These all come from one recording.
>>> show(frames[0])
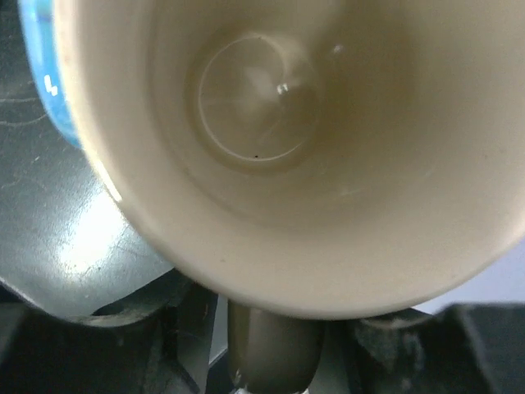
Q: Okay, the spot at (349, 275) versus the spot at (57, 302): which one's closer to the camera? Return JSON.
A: {"value": "spot at (349, 275)"}
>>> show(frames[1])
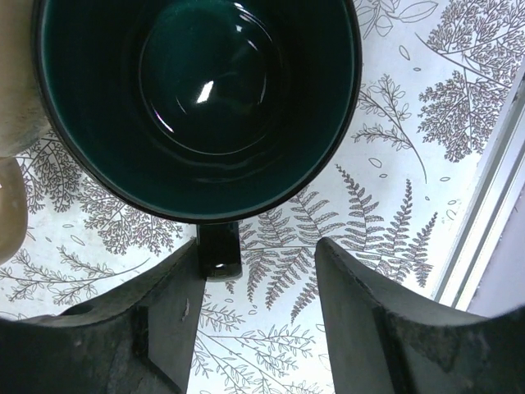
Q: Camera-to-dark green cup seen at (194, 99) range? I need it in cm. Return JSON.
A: {"value_cm": 16.8}
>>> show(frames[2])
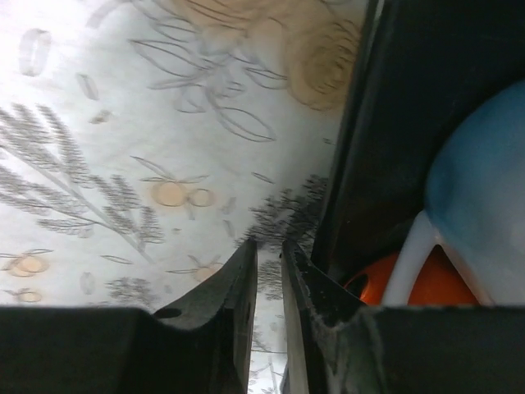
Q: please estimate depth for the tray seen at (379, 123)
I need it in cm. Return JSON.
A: {"value_cm": 11.7}
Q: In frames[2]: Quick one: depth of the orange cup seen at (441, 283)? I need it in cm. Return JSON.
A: {"value_cm": 12.7}
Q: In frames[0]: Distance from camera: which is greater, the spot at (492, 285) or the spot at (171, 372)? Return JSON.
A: {"value": "spot at (492, 285)"}
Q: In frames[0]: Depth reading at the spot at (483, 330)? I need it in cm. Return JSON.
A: {"value_cm": 3.2}
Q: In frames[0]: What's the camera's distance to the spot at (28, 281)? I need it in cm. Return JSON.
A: {"value_cm": 19.3}
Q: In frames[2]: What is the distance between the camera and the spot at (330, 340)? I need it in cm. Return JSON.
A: {"value_cm": 4.3}
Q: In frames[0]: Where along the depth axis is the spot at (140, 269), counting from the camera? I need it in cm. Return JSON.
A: {"value_cm": 20.0}
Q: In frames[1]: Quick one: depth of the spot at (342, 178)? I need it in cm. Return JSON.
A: {"value_cm": 20.2}
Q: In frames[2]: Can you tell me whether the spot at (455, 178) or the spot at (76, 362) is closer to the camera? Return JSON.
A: {"value": "spot at (76, 362)"}
